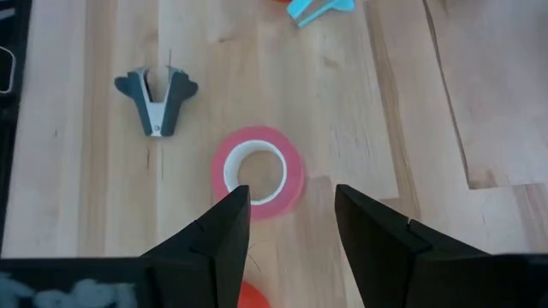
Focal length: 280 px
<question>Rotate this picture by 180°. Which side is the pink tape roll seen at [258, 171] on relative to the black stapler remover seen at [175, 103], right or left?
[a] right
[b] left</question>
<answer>[b] left</answer>
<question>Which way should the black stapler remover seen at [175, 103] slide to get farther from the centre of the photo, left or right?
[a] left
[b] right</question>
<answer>[a] left</answer>
